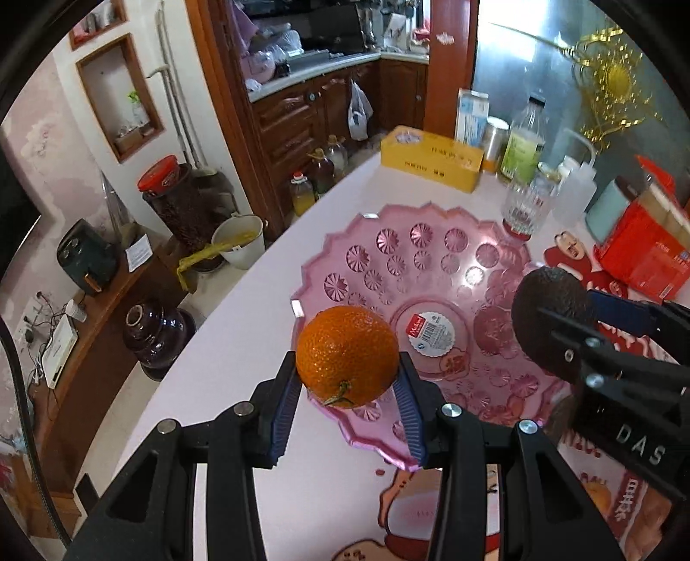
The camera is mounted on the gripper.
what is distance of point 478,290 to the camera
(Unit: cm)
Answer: 28.3cm
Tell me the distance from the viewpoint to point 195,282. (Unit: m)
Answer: 1.238m
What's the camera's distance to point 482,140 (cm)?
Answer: 39.6cm
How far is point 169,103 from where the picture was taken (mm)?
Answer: 711mm
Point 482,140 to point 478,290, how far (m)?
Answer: 0.330m
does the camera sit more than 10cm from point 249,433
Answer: No
